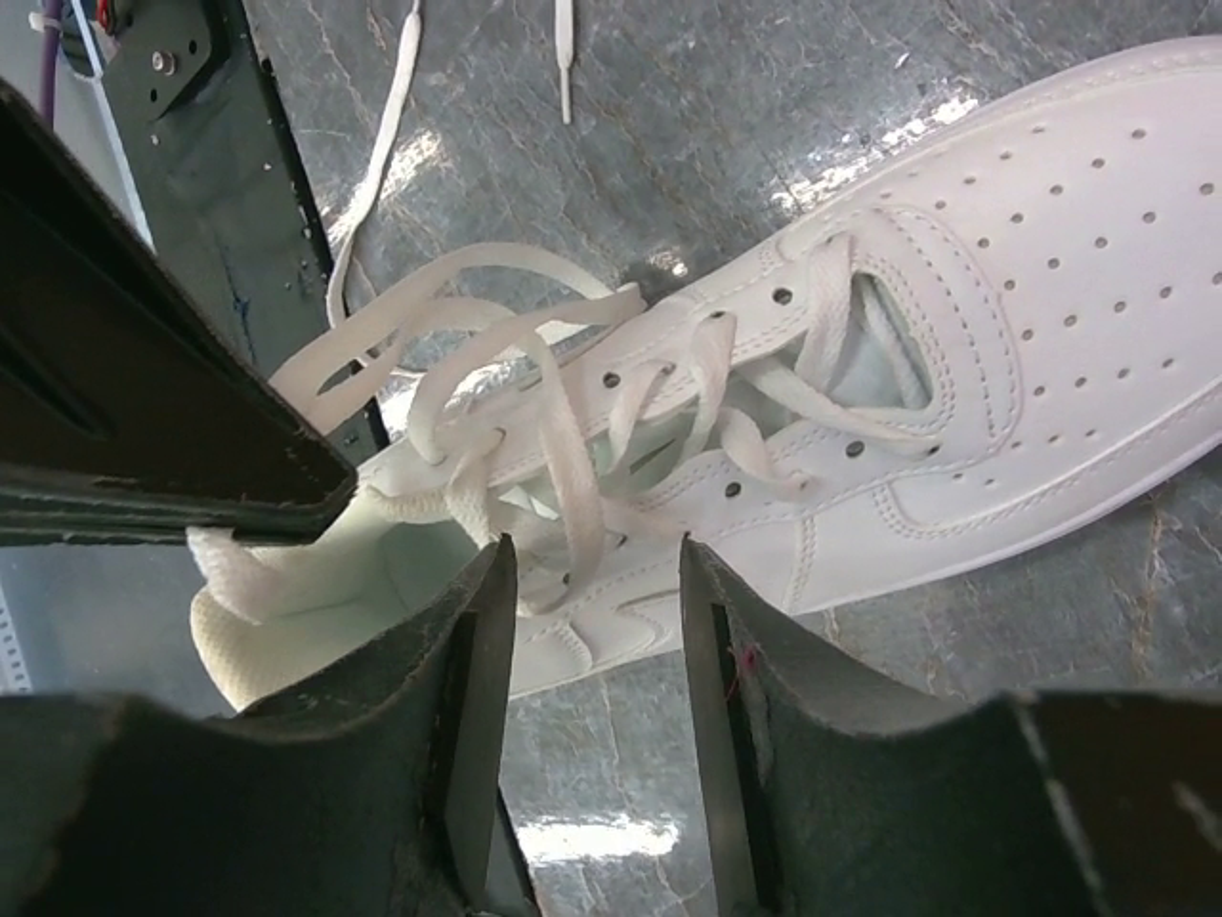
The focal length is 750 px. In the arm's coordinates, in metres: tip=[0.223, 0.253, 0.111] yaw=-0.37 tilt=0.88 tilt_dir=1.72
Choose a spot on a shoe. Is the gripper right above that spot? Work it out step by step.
Shoe: at (957, 363)
Going straight down, the gripper lands at: (606, 560)
Offset right in the picture ≈ 0.061 m
Offset up in the picture ≈ 0.039 m
Picture right, in the arm's axes = (cos(yaw), sin(yaw)) = (cos(-0.37), sin(-0.37)) = (0.932, -0.362)
Picture up, in the arm's axes = (-sin(yaw), cos(yaw)) = (0.362, 0.932)
Move = offset right × picture right + offset up × picture up = 0.061 × (0.932, -0.362) + 0.039 × (0.362, 0.932) = (0.071, 0.014) m
New position = tip + move = (0.223, 0.253) + (0.071, 0.014) = (0.294, 0.267) m
Length of the move = √(0.071² + 0.014²) = 0.072 m
Lined up (within 0.02 m)? 0.072 ≥ 0.02, so no
